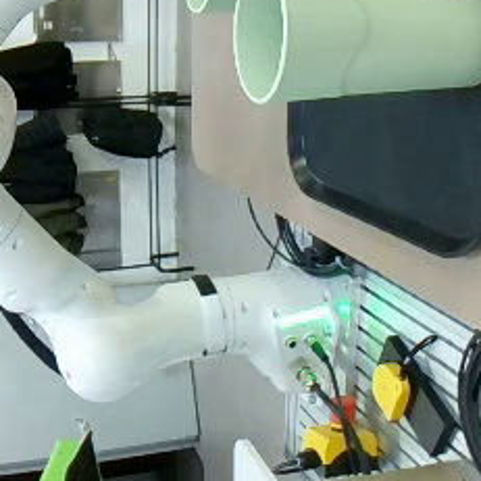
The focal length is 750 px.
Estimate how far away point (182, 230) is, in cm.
440.2
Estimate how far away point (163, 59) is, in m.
4.241
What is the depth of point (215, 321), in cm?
100.1
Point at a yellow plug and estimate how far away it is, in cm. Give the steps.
Location: (392, 386)
Endpoints: (392, 363), (392, 421)
Span in pixels = 421 - 363 = 58 px
Real span ~ 7.0 cm
Distance from the camera = focal length * real span / span in pixels = 750 * 7.0 / 58 = 90.5 cm
